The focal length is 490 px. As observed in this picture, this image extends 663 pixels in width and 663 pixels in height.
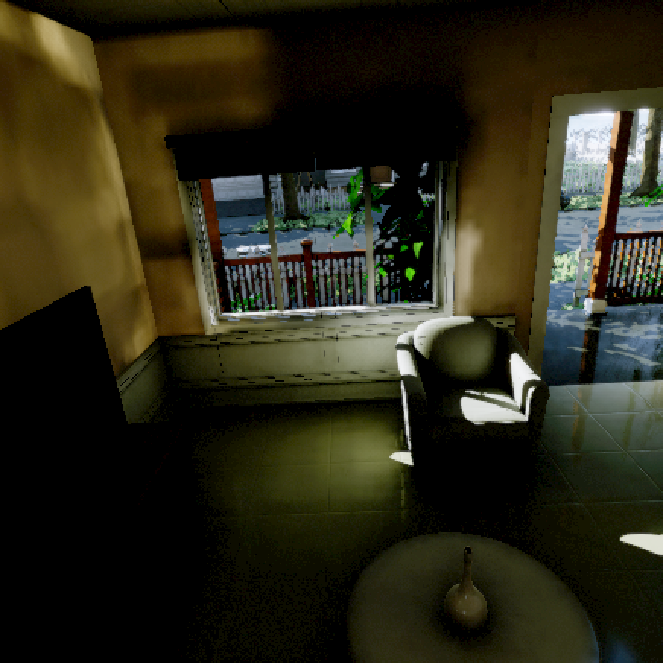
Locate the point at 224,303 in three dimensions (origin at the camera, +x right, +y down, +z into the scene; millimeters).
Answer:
(-1274, -311, 5815)

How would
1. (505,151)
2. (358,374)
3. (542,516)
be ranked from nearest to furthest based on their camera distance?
1. (542,516)
2. (505,151)
3. (358,374)

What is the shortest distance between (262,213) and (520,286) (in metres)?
20.2

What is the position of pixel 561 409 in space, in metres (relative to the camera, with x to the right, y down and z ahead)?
(1.82, 0.63, 3.82)

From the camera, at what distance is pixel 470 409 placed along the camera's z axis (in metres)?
2.97

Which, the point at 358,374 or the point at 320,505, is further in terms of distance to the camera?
the point at 358,374

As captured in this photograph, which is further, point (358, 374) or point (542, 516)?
point (358, 374)

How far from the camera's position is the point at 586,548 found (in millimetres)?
2496

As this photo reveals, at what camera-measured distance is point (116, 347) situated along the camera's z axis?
130 inches

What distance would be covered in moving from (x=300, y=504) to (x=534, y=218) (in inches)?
103

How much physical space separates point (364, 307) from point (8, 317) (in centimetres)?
242

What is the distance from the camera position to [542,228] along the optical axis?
3.65m

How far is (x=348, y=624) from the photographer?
1.78 m

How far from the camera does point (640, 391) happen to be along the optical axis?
401 centimetres

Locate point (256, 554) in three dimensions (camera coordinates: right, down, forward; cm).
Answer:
(-41, 124, 261)

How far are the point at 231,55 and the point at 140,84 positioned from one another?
66 centimetres

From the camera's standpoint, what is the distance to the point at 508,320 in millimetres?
3883

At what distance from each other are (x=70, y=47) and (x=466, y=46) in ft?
8.10

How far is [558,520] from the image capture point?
8.84 feet

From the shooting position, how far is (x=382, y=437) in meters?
3.63

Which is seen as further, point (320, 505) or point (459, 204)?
point (459, 204)

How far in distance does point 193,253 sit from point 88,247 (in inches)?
33.4

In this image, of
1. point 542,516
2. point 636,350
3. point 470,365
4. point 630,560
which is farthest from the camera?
point 636,350
